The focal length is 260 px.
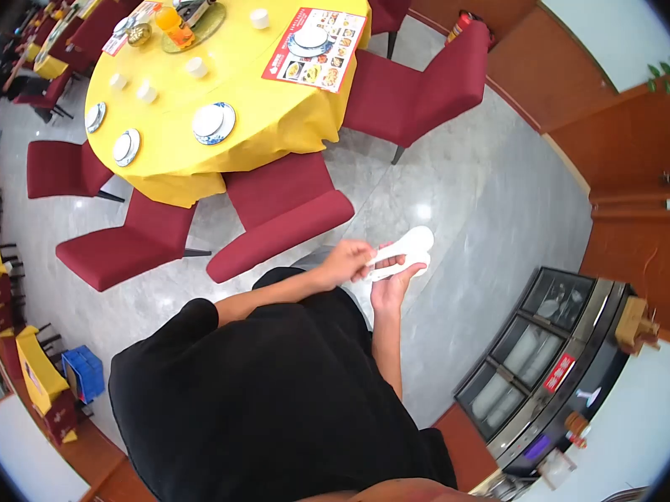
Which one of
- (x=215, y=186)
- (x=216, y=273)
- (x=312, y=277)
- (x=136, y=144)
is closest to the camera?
(x=312, y=277)

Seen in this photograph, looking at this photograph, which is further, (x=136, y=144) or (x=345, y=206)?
(x=136, y=144)

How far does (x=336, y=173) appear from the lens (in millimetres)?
1488

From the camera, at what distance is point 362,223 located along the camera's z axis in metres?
1.522

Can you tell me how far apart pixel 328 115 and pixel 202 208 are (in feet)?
3.413

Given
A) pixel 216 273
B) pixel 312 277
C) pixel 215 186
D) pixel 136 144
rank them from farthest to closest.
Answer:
1. pixel 215 186
2. pixel 136 144
3. pixel 216 273
4. pixel 312 277

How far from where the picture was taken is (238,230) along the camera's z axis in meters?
1.458

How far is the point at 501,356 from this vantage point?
4.652 feet

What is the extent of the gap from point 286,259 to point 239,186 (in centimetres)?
55.1

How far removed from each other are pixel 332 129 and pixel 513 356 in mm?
1747

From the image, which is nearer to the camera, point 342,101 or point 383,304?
point 383,304

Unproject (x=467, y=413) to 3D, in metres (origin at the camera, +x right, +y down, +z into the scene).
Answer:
(0.953, 1.167, 1.405)

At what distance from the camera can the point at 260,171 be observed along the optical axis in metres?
0.978

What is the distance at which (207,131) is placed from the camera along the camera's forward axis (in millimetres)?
707

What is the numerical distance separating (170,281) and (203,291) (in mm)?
270

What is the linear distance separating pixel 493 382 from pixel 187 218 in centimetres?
207.5

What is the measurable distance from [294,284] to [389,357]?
231 millimetres

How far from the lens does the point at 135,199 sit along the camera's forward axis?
0.986 m

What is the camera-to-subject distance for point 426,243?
0.455 meters

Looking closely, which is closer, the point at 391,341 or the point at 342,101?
the point at 391,341

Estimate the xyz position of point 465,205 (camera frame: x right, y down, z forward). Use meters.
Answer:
(0.845, -0.295, 1.511)

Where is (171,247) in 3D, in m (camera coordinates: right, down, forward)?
(-0.760, -0.012, 1.036)

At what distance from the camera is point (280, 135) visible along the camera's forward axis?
0.815m
